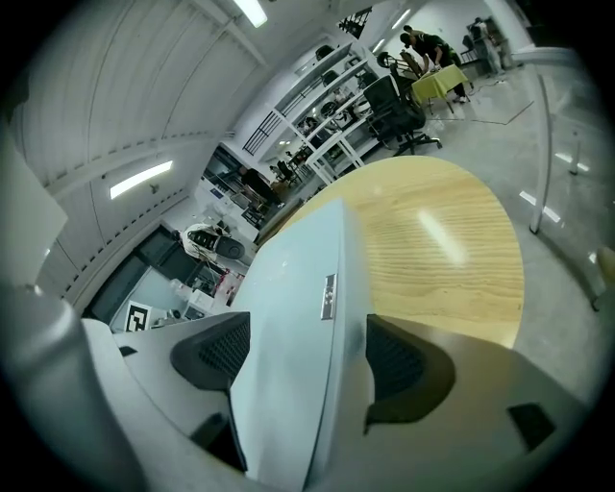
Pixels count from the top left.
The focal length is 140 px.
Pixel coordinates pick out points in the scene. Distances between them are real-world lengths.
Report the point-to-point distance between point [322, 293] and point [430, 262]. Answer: 0.107 m
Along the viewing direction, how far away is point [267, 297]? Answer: 0.181 m
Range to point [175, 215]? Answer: 3.029 m
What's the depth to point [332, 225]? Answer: 0.175 m
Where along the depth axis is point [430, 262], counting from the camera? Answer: 0.114 m
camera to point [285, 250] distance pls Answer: 0.229 m
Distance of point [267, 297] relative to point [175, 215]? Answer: 4.509 m
